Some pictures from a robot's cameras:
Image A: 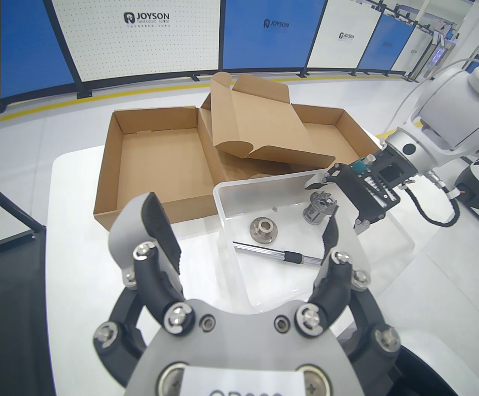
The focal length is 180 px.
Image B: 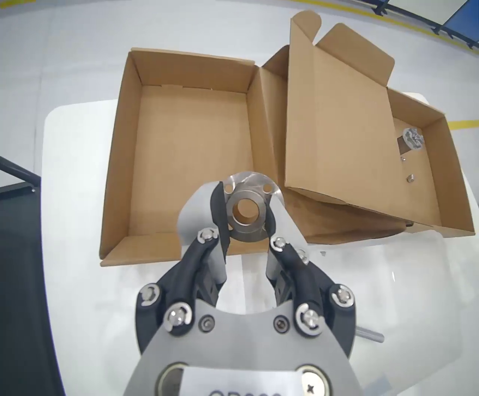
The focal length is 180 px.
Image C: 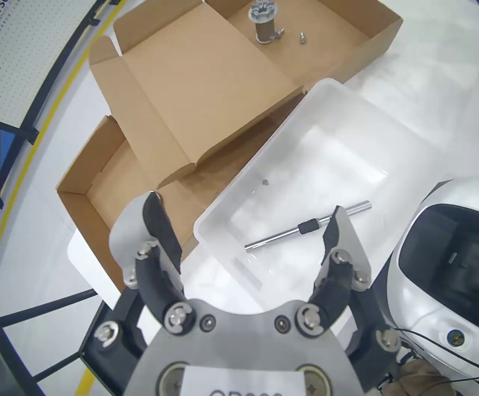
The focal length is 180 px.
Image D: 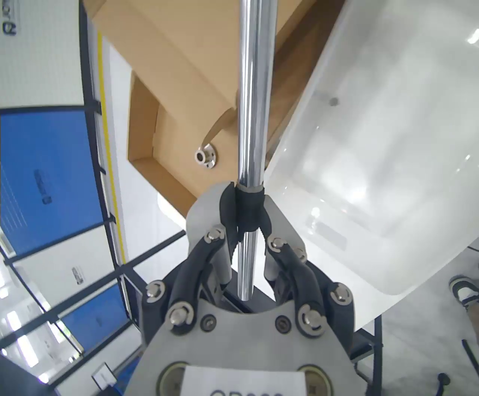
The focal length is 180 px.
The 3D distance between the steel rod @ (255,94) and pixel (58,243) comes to 235.4 cm.
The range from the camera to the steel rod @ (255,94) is 9.1 cm.
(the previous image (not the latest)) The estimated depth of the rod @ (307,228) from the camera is 30.3 cm.
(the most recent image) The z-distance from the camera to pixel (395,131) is 21.3 cm.
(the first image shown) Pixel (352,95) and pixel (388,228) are 293.5 cm apart.
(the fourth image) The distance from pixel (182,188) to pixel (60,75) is 181.6 cm.
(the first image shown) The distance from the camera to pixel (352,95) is 244.2 cm.
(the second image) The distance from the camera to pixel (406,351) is 30.8 cm.
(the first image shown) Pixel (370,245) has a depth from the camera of 36.4 cm.
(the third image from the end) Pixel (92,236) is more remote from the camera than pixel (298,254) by 17.5 cm.
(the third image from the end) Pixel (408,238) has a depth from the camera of 37.0 cm.
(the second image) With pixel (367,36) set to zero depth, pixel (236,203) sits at -141.7 cm.
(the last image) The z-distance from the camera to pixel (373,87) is 20.9 cm.
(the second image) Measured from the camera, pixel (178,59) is 29.4 cm away.
